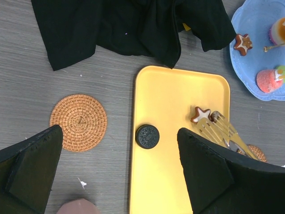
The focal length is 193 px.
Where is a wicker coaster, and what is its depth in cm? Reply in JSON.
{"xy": [78, 122], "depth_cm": 32.7}
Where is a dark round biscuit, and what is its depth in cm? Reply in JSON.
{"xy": [147, 136], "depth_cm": 35.6}
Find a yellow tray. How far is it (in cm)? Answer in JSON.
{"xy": [164, 178], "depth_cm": 37.6}
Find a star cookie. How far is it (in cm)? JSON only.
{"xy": [200, 114], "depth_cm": 39.3}
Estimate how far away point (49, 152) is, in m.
0.12
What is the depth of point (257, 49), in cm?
45.7
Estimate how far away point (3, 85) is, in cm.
30.0
